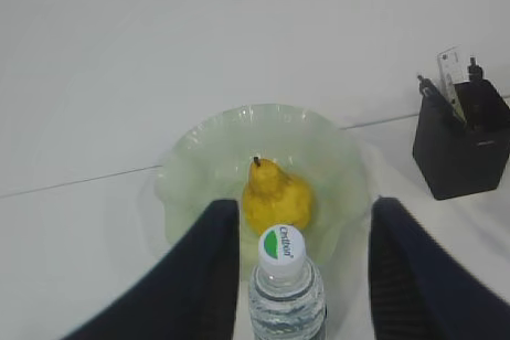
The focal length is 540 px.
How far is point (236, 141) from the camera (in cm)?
62.7
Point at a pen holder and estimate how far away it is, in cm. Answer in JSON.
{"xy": [467, 144], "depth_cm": 53.1}
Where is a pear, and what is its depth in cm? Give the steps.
Pixel: (277, 199)
Edge pixels: (243, 192), (312, 209)
Size in the image = √((312 − 243)² + (209 − 192)²) = 71 px
Physical size ≈ 7.0 cm
Distance from the camera = focal length × physical size ÷ size in the image = 540 × 7.0 ÷ 71 = 53.2 cm
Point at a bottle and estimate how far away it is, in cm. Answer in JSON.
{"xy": [288, 312], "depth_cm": 38.2}
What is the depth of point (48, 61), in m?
0.788
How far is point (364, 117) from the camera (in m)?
0.688
